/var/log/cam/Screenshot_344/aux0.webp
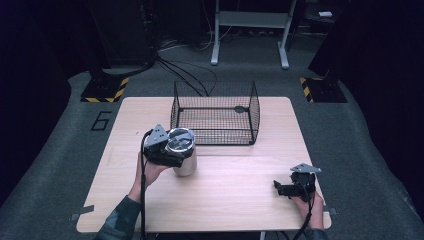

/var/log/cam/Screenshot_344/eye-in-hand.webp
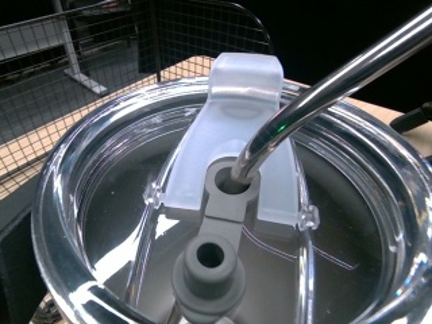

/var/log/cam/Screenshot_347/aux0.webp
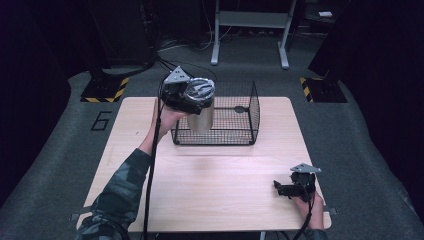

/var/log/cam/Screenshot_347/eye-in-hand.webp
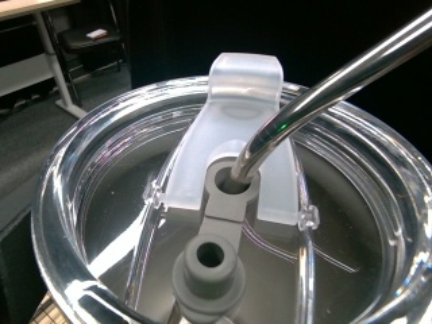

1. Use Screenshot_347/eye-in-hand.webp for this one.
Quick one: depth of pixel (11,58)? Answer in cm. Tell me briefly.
Estimated at 161.1 cm.
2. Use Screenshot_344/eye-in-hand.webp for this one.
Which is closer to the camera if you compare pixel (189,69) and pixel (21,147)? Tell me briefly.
Pixel (21,147) is nearer.
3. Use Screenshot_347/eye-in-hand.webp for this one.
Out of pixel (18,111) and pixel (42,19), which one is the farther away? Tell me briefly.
Pixel (18,111), I'd say.
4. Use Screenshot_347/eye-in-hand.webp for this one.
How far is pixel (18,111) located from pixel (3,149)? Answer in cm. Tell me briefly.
Best guess: 45.8 cm.
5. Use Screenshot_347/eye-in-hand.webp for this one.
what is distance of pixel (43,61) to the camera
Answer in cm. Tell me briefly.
Pixel (43,61) sits about 173.1 cm away.
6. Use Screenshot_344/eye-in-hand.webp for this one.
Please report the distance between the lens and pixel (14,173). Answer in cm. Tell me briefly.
I'd estimate 34.5 cm.
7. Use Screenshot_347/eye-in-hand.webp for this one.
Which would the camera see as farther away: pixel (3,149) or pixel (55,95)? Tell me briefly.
It would be pixel (55,95).
